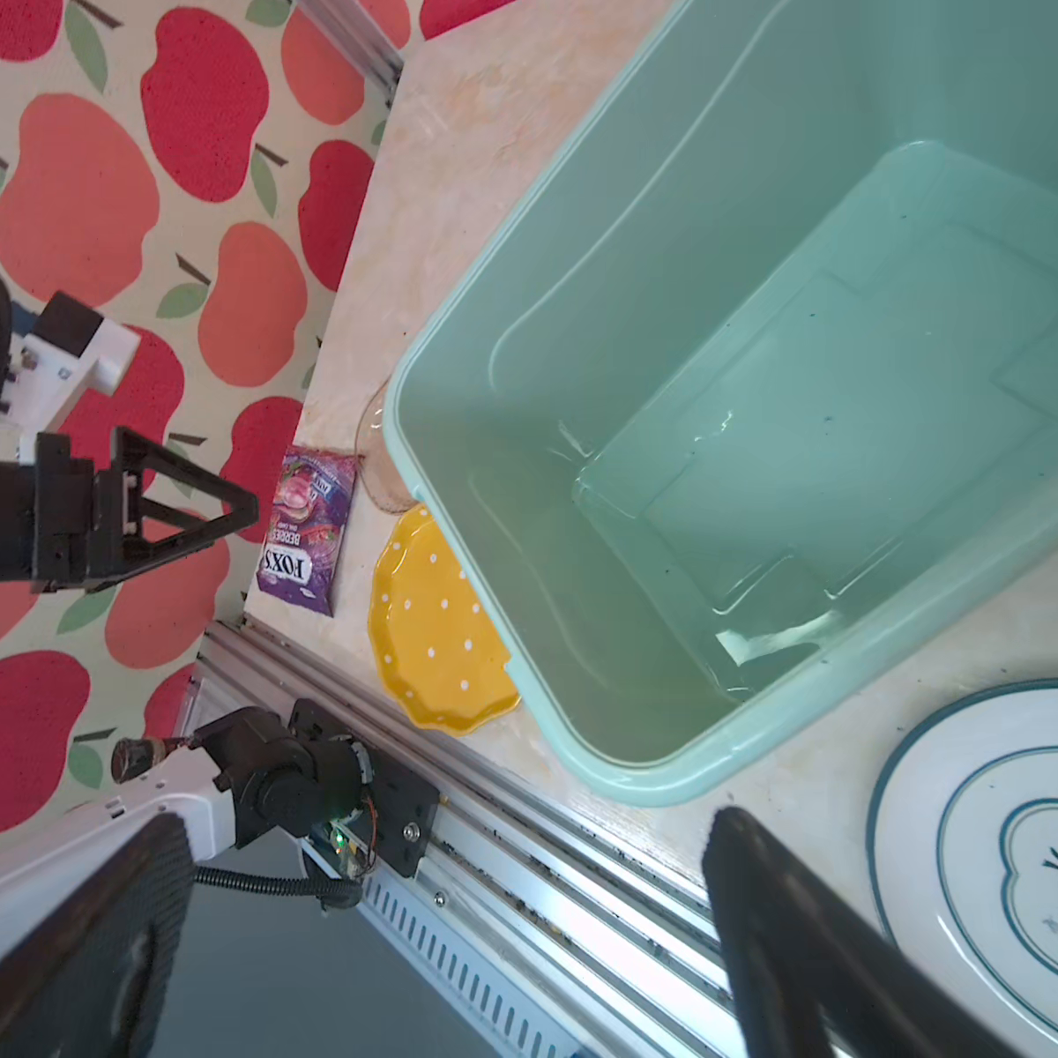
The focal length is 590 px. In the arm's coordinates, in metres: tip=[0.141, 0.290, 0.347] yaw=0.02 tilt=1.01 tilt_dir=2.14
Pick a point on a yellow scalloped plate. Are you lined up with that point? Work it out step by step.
Yellow scalloped plate: at (440, 651)
Spot straight below the gripper: (711, 779)
Gap right in the picture ≈ -0.267 m
Gap up in the picture ≈ 0.074 m
Picture right, in the arm's axes = (cos(yaw), sin(yaw)) = (cos(0.02), sin(0.02)) = (1.000, 0.020)
Picture up, in the arm's axes = (-sin(yaw), cos(yaw)) = (-0.020, 1.000)
Move = gap right × picture right + gap up × picture up = -0.267 × (1.000, 0.020) + 0.074 × (-0.020, 1.000) = (-0.268, 0.069) m
Goal = tip + move = (0.141, 0.290) + (-0.268, 0.069) = (-0.127, 0.359) m
Length of the move = √((-0.268)² + 0.069²) = 0.277 m
Lined up (within 0.02 m)? 0.277 ≥ 0.02, so no
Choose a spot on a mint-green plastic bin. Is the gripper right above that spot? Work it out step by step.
Mint-green plastic bin: at (869, 299)
Spot straight below the gripper: (711, 779)
Gap right in the picture ≈ 0.079 m
Gap up in the picture ≈ 0.247 m
Picture right, in the arm's axes = (cos(yaw), sin(yaw)) = (cos(0.02), sin(0.02)) = (1.000, 0.020)
Picture up, in the arm's axes = (-sin(yaw), cos(yaw)) = (-0.020, 1.000)
Move = gap right × picture right + gap up × picture up = 0.079 × (1.000, 0.020) + 0.247 × (-0.020, 1.000) = (0.074, 0.249) m
Goal = tip + move = (0.141, 0.290) + (0.074, 0.249) = (0.215, 0.539) m
Length of the move = √(0.074² + 0.249²) = 0.260 m
Lined up (within 0.02 m)? 0.260 ≥ 0.02, so no
